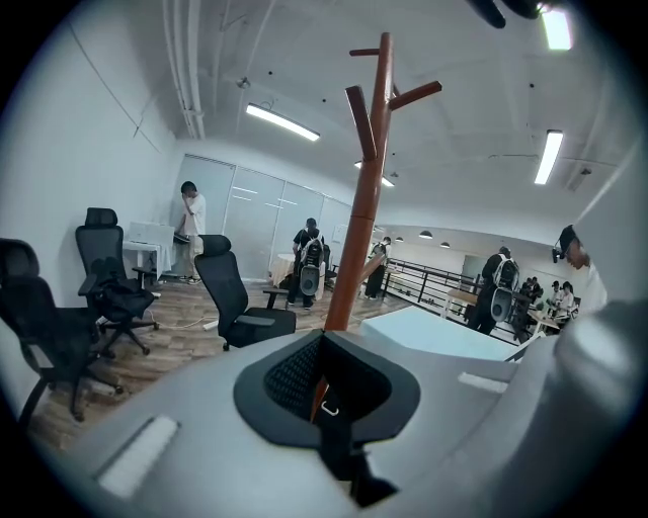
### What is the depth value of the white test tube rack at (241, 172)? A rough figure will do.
There isn't a white test tube rack in this view.

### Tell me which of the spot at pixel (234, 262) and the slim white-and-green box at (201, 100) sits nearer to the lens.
I don't see any slim white-and-green box in this image.

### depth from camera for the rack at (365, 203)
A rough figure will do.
0.2 metres

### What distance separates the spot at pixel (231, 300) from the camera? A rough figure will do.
1.1 metres

